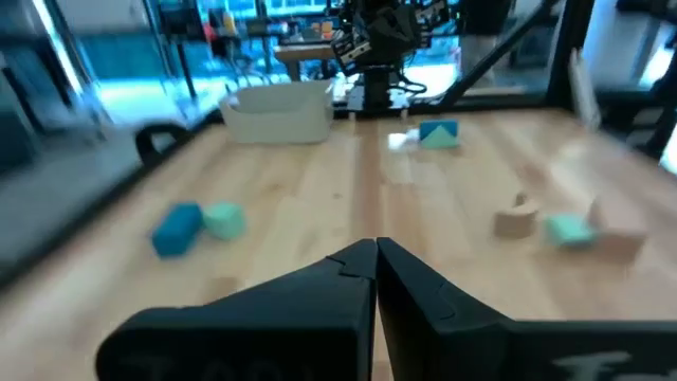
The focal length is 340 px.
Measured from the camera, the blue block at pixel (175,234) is 14 in away.
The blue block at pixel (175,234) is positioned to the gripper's left.
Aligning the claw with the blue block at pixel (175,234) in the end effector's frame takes 7 in to the left and 4 in down.
